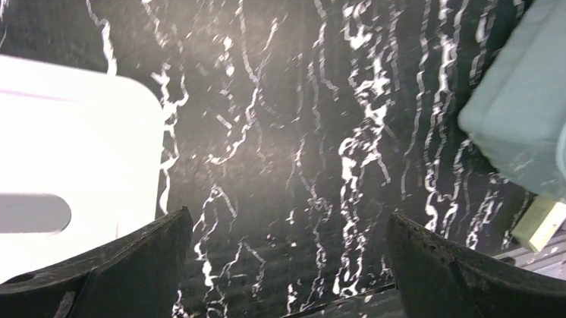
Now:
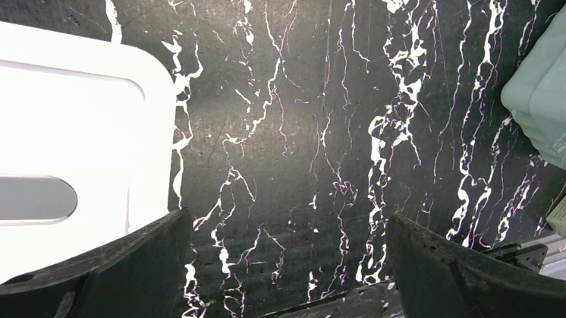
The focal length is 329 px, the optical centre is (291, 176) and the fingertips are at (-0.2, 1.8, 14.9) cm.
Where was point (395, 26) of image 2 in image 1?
[359, 60]
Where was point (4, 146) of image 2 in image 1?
[7, 166]
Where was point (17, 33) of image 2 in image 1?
[24, 67]
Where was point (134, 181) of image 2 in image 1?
[124, 198]
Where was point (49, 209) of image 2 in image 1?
[45, 223]
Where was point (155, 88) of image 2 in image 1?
[145, 113]
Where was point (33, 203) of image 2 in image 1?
[30, 218]
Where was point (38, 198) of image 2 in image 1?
[35, 213]
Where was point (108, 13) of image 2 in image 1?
[105, 50]
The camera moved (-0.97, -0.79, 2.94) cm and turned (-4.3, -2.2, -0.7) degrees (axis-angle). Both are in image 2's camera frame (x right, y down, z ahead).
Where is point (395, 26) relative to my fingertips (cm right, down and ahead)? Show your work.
Match in image 1: (359, 60)
Lens distortion: small
With the camera's turn undone = (359, 60) rotated by (4.3, 2.2, 0.7) degrees = (376, 31)
Parallax in x = 376 - 395 = -19 px
Pixels from centre = 376 - 291 = 85 px
Depth = (focal length * move right - pixels from centre * move ahead) / parallax = (329 * (-0.97) - 85 * 2.94) / (-19) = (-319.13 - 249.9) / (-19) = -569.03 / (-19) = 29.9 cm
Right of the camera ~ 9.6 cm
Down from the camera ~ -13.7 cm
Offset = (right, down, depth) - fingertips = (9.6, -13.7, 29.9) - (-0.2, 1.8, 14.9) = (9.8, -15.5, 15.0) cm
Would the fingertips close on that exact spot? no
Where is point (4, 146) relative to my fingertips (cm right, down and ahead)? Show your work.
Match in image 1: (7, 166)
Lens distortion: small
With the camera's turn undone = (7, 166) rotated by (4.3, 2.2, 0.7) degrees = (27, 139)
Parallax in x = 27 - 4 = 23 px
Pixels from centre = 27 - 291 = -264 px
Depth = (focal length * move right - pixels from centre * move ahead) / parallax = (329 * (-0.97) - (-264) * 2.94) / 23 = (-319.13 - (-776.16)) / 23 = 457.03 / 23 = 19.9 cm
Right of the camera ~ -17.6 cm
Down from the camera ~ -1.9 cm
Offset = (right, down, depth) - fingertips = (-17.6, -1.9, 19.9) - (-0.2, 1.8, 14.9) = (-17.4, -3.7, 5.0) cm
Would the fingertips close on that exact spot? no
